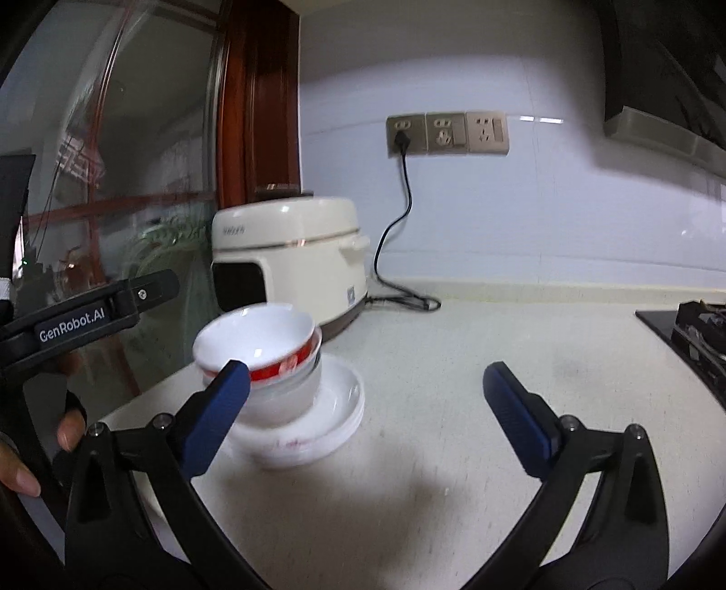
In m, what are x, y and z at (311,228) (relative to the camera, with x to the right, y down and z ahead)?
(-0.072, -0.084, 0.363)

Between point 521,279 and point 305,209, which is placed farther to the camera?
point 521,279

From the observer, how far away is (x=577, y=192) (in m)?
0.42

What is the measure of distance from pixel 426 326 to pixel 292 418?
0.971 ft

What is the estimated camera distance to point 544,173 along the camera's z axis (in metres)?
0.44

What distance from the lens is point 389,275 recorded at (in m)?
0.62

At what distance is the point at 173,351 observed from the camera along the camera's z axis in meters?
0.63

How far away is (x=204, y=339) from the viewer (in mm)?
214

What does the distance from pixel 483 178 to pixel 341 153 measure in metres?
0.31

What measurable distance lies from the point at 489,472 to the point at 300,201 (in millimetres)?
371

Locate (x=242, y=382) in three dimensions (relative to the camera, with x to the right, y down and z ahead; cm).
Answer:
(-5.1, 3.8, 10.5)

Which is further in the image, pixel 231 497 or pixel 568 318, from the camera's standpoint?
pixel 568 318

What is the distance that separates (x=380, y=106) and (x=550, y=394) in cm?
60.0

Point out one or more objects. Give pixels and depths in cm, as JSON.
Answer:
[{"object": "rice cooker", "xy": [291, 254], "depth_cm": 35.2}, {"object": "desk", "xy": [454, 409], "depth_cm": 26.9}]

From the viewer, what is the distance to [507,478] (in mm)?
175

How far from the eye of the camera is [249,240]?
342mm

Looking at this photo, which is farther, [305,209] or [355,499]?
[305,209]

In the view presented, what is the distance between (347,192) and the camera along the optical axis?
1.955 feet
